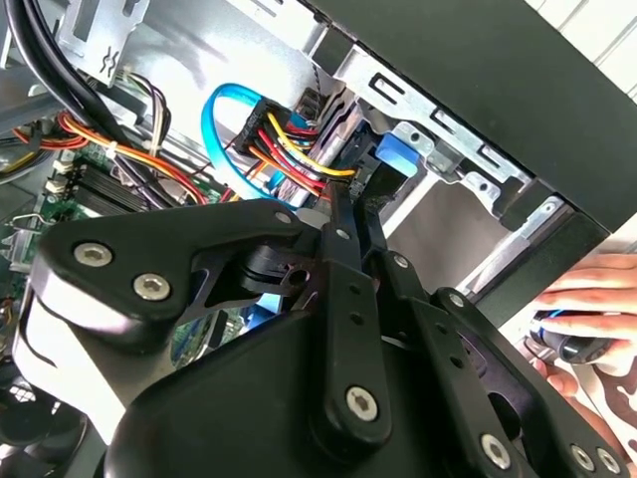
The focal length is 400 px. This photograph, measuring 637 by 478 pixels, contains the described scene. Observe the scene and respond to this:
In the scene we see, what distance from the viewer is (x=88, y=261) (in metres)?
0.07

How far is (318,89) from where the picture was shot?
284 mm

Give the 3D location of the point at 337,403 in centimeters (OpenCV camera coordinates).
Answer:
(0.3, 2.6, 6.2)

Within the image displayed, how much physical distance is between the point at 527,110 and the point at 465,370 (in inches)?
3.62

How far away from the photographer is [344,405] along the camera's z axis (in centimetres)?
6.2

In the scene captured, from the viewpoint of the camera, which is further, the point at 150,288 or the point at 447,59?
the point at 447,59

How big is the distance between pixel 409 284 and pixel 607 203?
0.09 metres

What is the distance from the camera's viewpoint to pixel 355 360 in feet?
0.24

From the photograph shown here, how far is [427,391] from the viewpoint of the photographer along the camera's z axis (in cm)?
7.8

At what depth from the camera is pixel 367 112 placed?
0.493 feet

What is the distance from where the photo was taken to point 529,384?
0.297 ft

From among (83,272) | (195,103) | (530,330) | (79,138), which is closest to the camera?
(83,272)

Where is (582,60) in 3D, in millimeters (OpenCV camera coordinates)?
(82, -55, 121)

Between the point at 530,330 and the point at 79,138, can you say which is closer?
the point at 79,138

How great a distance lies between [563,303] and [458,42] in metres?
0.31

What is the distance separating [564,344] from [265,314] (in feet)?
1.04

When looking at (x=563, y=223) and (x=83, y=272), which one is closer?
(x=83, y=272)

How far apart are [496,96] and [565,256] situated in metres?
0.07

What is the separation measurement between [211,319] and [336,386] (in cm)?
29.7

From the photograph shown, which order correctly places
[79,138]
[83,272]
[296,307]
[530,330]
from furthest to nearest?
1. [530,330]
2. [79,138]
3. [296,307]
4. [83,272]

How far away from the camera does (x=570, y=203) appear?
146mm

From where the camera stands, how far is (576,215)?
0.15 metres

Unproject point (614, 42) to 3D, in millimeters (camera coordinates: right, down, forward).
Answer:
(211, -138, 278)
